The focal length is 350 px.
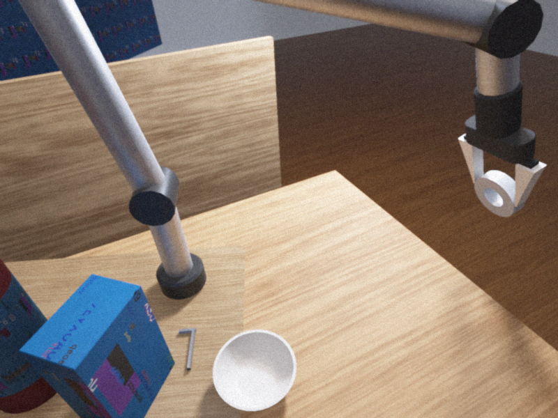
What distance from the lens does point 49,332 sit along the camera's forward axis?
0.313 m

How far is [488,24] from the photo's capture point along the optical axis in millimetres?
338

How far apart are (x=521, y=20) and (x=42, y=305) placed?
0.688m

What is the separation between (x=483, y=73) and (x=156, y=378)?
0.499m

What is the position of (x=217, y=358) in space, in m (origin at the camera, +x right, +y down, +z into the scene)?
(-0.072, 0.175, 0.413)

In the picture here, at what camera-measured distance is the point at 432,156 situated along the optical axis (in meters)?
2.277

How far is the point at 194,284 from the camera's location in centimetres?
51.1

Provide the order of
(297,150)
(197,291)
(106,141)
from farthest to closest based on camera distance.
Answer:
(297,150)
(197,291)
(106,141)

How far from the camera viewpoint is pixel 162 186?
420 millimetres

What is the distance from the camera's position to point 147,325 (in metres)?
0.372

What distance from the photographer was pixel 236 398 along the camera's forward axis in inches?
15.50

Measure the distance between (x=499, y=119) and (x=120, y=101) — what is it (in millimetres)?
419

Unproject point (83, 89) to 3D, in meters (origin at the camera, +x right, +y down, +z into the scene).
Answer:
(-0.187, -0.114, 0.338)

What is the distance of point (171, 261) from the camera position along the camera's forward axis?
1.599 feet

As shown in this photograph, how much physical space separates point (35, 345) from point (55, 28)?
273 millimetres

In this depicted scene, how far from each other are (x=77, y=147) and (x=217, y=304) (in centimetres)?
55.2

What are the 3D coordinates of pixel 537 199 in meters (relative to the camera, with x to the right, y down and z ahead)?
(1.369, -0.050, 1.876)

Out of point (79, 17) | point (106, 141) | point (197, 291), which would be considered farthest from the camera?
point (197, 291)

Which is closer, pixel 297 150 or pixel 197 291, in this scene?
pixel 197 291

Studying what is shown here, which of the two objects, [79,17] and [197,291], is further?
[197,291]

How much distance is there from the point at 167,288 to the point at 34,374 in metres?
0.173

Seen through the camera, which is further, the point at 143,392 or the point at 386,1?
the point at 143,392

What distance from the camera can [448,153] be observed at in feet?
7.527
